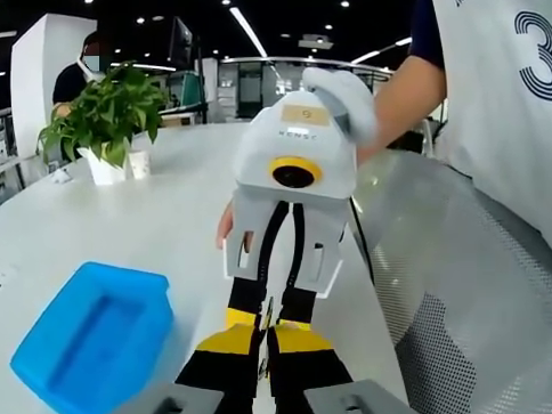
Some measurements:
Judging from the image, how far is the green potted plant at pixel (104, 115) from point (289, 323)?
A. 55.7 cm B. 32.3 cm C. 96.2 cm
A
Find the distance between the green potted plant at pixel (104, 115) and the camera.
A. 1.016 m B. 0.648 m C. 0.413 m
C
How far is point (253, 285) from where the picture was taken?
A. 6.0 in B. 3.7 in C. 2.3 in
A
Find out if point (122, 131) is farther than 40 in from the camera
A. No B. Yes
A
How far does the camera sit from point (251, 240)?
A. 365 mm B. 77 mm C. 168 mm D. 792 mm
C
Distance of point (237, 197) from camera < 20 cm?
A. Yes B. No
A
